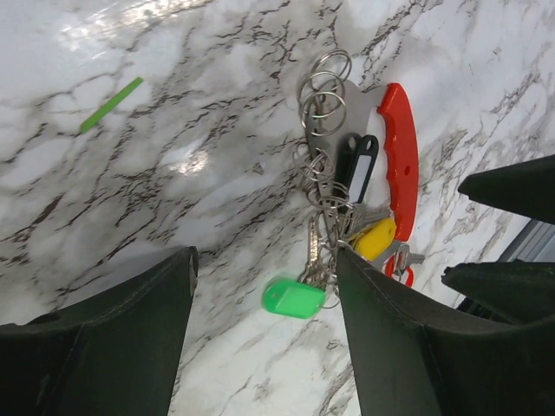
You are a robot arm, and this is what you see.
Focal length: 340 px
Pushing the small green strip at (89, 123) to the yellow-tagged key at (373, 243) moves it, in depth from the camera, farther
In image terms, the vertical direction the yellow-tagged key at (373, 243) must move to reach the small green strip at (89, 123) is up.
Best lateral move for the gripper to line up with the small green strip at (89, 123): left.
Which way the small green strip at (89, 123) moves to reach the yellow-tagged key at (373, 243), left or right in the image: right.
